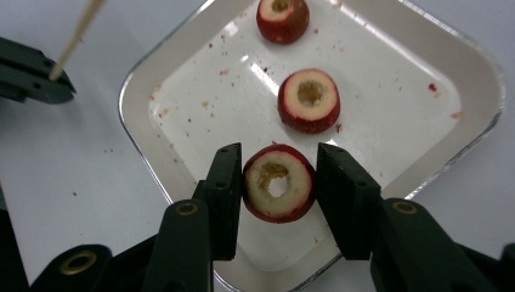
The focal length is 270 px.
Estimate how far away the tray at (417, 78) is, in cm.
13.1
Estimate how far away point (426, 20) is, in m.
0.120
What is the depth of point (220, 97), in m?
0.156
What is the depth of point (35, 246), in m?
0.166
